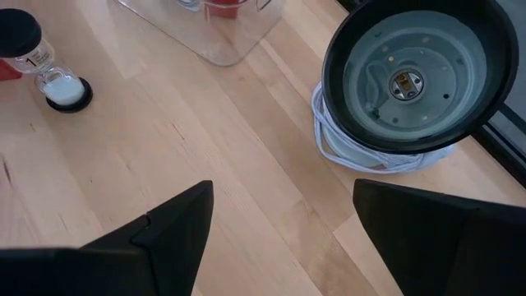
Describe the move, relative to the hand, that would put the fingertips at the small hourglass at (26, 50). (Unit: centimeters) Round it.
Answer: Left: 21 centimetres; up: 5 centimetres; forward: 14 centimetres
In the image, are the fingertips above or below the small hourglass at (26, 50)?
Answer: Below
